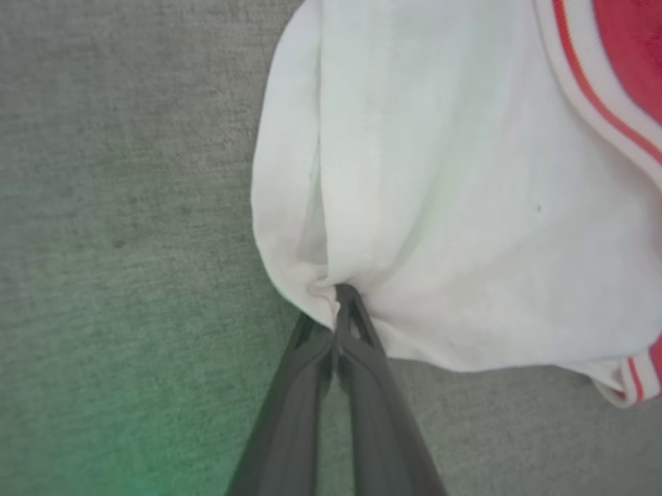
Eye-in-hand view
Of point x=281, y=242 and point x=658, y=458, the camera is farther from point x=658, y=458.
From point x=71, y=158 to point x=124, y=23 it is 35 mm.
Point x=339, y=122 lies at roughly 86 mm from the camera.
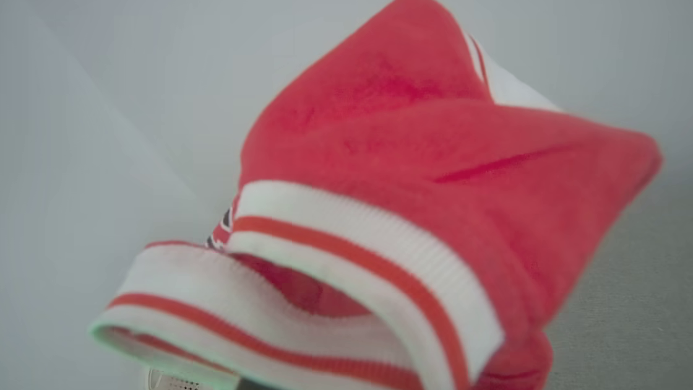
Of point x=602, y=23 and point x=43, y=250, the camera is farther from point x=43, y=250.
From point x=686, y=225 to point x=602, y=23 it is 276 mm.
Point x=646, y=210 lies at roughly 387 mm from the camera.
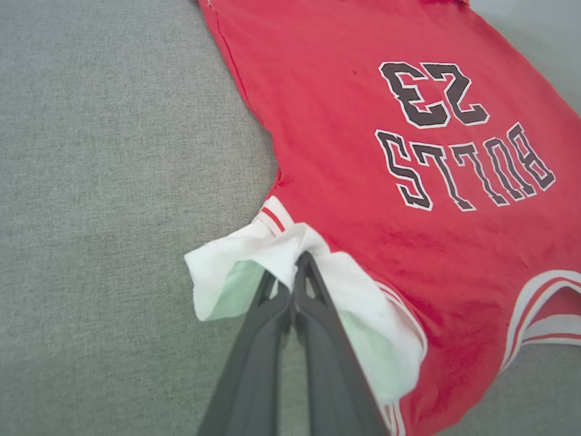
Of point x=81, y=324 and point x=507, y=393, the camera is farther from point x=507, y=393.
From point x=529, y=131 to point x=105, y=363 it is 361 mm.
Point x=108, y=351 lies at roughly 150 mm from the camera.
